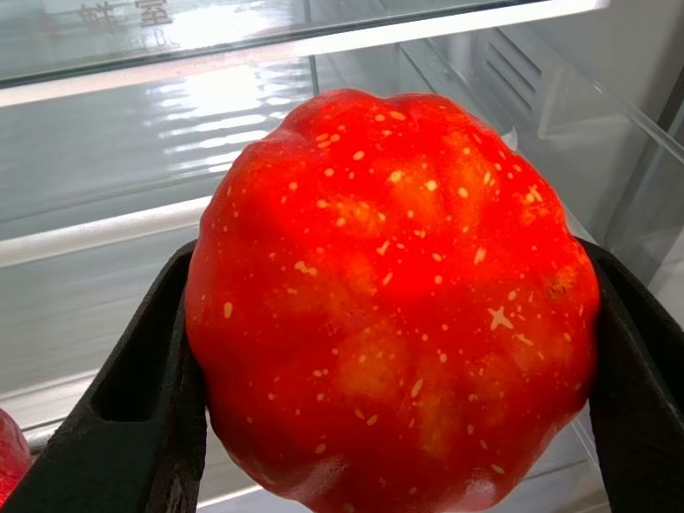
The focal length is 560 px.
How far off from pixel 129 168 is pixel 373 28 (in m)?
0.201

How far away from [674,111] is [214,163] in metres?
0.272

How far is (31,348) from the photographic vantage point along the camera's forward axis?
317 mm

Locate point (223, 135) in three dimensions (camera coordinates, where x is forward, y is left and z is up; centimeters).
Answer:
(39.1, 8.2, 8.4)

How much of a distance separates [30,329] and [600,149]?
32.9 centimetres

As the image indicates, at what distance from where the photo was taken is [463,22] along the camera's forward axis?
0.839ft

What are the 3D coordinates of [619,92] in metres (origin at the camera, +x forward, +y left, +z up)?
(0.266, -0.131, 0.078)

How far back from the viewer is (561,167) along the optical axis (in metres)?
0.324

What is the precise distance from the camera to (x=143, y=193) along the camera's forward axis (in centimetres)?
37.2

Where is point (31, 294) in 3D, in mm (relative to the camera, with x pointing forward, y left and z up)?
(330, 184, -22)

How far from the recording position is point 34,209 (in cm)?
36.1

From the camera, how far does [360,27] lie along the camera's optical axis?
0.838 ft

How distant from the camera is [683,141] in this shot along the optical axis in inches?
9.42

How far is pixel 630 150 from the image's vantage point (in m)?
0.271

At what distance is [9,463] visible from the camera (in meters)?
0.216

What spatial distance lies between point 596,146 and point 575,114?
21 millimetres
